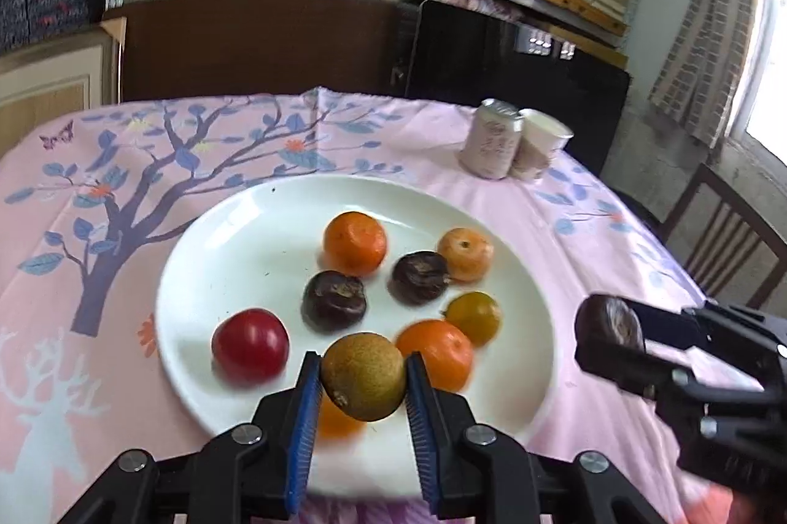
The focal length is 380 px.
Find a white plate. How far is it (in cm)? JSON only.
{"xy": [220, 242], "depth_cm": 24.9}
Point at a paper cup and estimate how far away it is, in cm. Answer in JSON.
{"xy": [542, 143], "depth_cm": 41.5}
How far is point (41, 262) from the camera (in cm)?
22.8
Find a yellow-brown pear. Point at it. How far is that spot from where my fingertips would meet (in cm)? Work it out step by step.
Where the fingertips would meet: at (361, 369), depth: about 13.1 cm
Yellow-brown pear: at (364, 384), depth: about 10.7 cm
Forward = object depth - fingertip depth = 10.7 - 13.1 = -2.4 cm
Right of the fingertips: about 0.1 cm
Down from the fingertips: about -0.2 cm
Straight-line distance = sqrt(forward^2 + right^2 + down^2) = sqrt((-2.4)^2 + 0.1^2 + (-0.2)^2) = 2.4 cm
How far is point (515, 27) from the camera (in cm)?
94.4
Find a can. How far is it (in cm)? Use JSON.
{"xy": [495, 146], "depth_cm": 41.6}
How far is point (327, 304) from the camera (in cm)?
22.3
